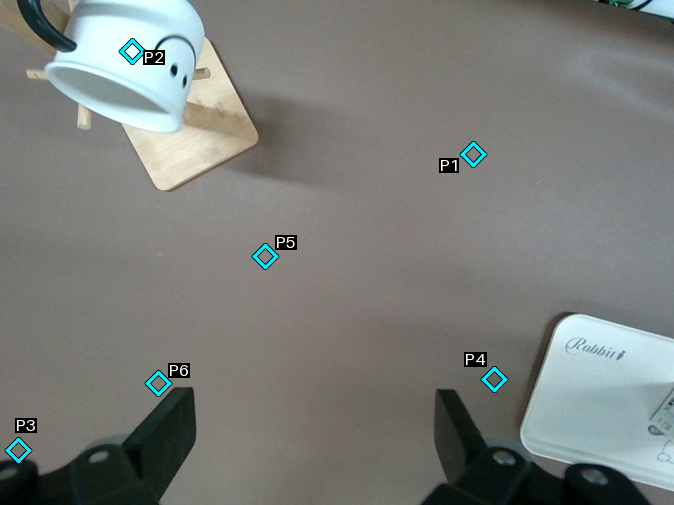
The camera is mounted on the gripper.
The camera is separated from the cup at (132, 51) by 268 millimetres.
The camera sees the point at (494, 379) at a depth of 601 millimetres.
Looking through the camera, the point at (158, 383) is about 602 millimetres away.
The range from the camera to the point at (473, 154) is 568 millimetres.
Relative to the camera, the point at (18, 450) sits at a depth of 612 millimetres.
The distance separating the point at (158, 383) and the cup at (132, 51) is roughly 484 millimetres.
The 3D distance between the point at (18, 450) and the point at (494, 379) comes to 721 millimetres.
